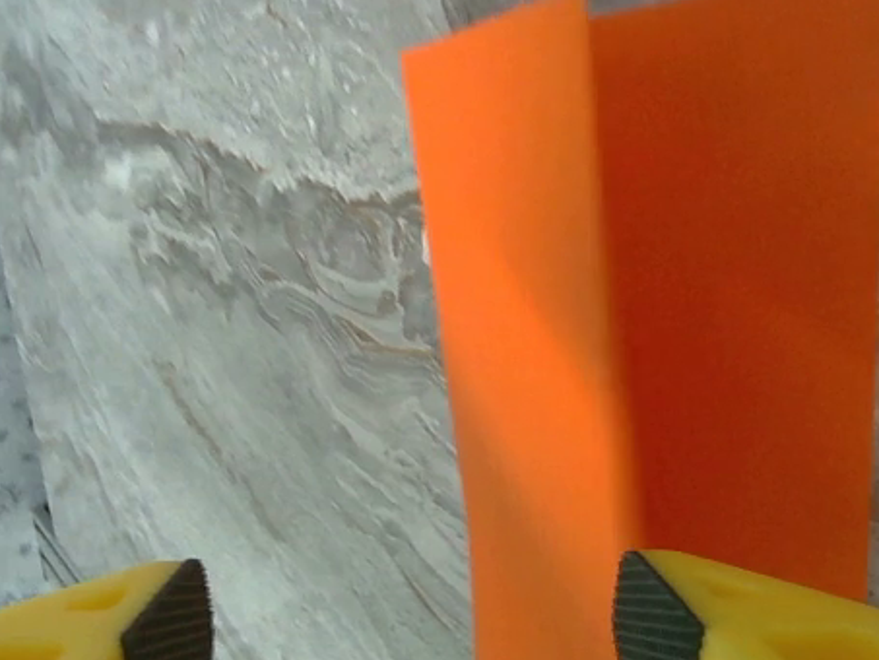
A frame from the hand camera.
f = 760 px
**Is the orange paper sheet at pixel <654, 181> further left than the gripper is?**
no

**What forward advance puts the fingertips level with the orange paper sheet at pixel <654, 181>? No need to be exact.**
2 inches

